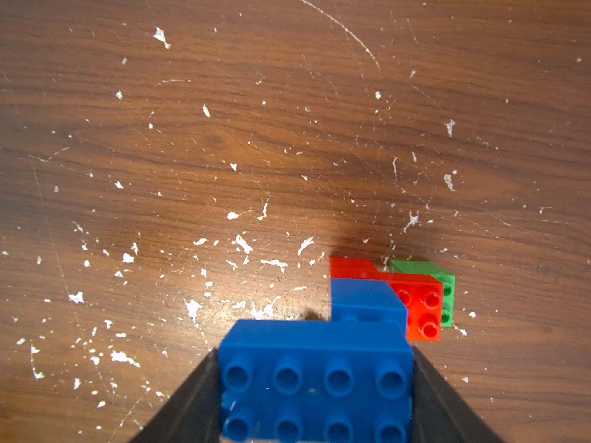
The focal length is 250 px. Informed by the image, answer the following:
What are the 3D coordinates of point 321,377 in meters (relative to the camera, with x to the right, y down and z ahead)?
(0.009, 0.047, 0.078)

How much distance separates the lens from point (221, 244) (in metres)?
0.208

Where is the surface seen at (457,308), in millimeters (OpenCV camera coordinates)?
(128, 65, 190)

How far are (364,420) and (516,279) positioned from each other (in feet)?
0.600

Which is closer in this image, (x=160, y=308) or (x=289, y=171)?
(x=289, y=171)

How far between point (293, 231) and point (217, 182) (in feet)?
0.235

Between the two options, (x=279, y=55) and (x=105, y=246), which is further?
(x=105, y=246)

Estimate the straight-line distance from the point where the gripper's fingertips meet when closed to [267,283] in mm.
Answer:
115

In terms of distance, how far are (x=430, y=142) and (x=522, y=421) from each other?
22.3 cm

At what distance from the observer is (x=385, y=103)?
0.183m

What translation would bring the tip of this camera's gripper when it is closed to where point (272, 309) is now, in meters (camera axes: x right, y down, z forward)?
(-0.024, 0.018, 0.114)

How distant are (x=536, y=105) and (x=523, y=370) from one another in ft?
0.623

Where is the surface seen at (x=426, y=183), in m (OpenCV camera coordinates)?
(0.100, -0.027, 0.184)

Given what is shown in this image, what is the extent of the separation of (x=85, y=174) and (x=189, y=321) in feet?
0.476

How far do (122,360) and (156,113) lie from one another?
20.3 centimetres

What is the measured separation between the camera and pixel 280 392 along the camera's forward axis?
0.261ft

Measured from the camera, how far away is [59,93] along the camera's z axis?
0.213 metres

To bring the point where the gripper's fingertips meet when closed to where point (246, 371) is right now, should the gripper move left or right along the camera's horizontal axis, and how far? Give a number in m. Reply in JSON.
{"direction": "left", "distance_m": 0.020}

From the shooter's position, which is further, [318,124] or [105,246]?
[105,246]

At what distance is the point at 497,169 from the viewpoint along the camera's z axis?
0.177 metres

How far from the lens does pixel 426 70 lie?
0.177 meters

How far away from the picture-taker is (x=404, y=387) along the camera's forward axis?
69 millimetres

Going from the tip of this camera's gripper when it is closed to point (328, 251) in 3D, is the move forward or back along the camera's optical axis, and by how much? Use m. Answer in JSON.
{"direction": "forward", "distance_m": 0.104}

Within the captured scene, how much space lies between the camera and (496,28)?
16.9 cm

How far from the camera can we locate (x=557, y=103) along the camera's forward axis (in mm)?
168
